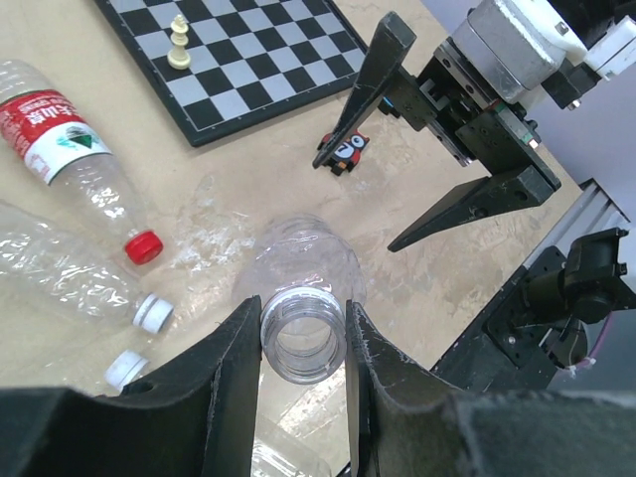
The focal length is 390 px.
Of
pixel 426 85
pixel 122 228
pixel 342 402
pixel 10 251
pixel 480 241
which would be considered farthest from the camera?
pixel 480 241

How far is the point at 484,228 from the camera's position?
0.562 meters

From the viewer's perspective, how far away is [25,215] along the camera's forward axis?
324 millimetres

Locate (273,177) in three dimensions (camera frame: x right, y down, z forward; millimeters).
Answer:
(-62, -78, 472)

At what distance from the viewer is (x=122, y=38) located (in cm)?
44.6

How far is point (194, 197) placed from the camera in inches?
16.92

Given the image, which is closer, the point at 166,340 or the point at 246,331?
the point at 246,331

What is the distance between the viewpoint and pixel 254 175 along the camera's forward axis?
1.524ft

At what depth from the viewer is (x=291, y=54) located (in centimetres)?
52.2

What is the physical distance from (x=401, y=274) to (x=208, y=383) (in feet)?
1.413

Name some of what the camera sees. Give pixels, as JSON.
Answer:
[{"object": "clear bottle", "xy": [302, 273]}]

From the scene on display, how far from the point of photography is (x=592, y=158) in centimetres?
66.0

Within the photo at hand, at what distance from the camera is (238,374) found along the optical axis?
9.7 centimetres

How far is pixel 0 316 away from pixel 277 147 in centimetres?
32.8

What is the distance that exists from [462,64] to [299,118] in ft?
1.064

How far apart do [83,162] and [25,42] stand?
8.05 inches

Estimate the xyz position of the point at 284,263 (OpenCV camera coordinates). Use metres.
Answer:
(-0.017, 0.010, 0.171)

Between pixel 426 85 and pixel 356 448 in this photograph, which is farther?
pixel 426 85
